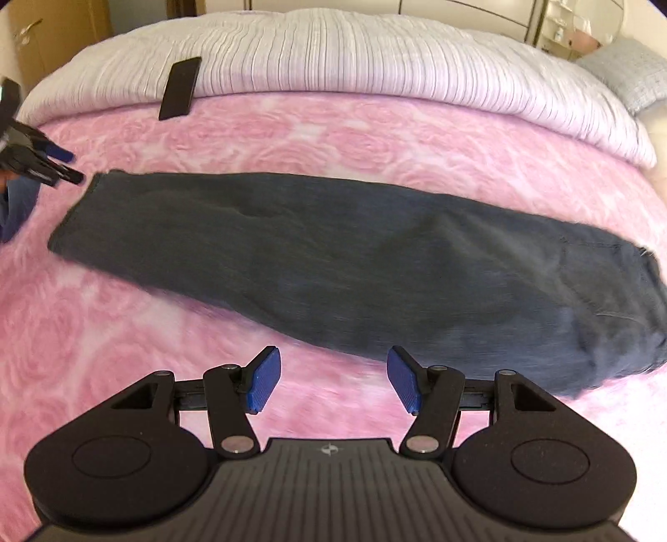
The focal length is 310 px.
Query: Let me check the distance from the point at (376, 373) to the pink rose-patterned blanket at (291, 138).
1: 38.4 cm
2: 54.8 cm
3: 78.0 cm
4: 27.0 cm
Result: 1: 38.4 cm
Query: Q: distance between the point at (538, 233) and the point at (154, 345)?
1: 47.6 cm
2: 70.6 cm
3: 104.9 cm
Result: 1: 47.6 cm
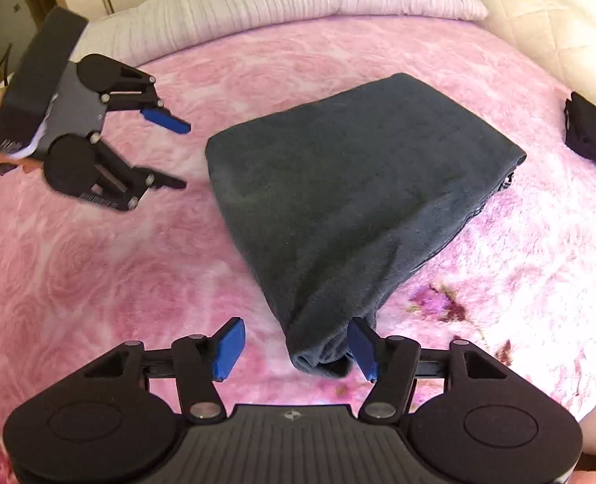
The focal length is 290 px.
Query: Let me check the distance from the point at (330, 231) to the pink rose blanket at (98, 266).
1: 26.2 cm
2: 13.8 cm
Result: 1: 26.2 cm
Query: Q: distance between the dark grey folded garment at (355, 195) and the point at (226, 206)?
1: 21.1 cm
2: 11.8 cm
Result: 2: 11.8 cm
